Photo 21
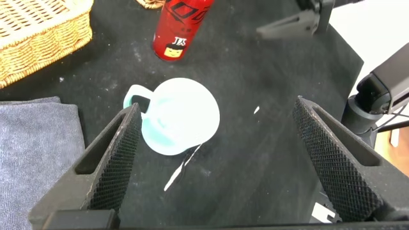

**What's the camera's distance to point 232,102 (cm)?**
38.1 cm

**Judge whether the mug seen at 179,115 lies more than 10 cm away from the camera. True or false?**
true

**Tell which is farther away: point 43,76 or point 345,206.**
point 43,76

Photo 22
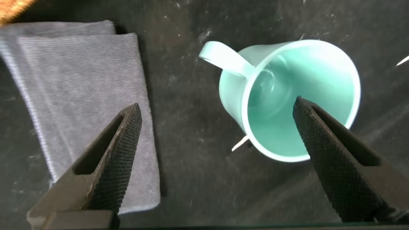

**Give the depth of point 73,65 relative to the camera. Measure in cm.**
16.6 cm

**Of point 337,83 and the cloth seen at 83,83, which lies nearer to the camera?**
point 337,83

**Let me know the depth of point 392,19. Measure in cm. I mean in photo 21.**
60.4 cm

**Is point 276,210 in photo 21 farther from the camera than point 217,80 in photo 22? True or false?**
true

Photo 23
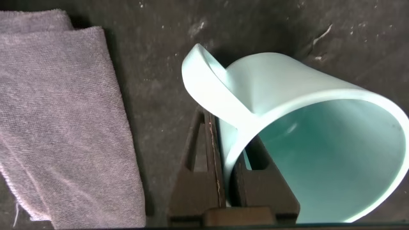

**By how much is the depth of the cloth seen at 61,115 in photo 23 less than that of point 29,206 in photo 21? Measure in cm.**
6.1 cm

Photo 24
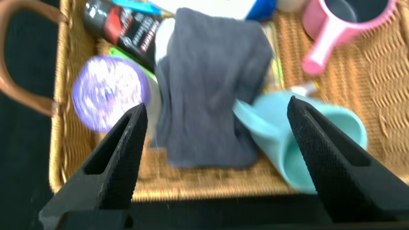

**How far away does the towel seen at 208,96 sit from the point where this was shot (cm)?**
21.5 cm

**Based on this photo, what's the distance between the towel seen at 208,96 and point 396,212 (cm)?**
17.0 cm

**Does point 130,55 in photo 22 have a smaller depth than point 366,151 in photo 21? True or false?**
false

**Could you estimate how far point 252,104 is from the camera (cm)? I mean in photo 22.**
22.1 cm

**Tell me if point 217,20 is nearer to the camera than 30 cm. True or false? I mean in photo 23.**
true

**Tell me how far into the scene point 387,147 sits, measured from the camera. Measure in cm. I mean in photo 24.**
25.6 cm

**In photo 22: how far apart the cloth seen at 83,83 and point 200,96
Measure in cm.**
10.7 cm

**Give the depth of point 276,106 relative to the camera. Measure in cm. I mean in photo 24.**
20.1 cm

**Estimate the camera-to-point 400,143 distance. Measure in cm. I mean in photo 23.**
8.2 cm

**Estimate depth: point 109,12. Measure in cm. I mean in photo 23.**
13.6 cm

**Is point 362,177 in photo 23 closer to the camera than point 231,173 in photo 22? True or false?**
true

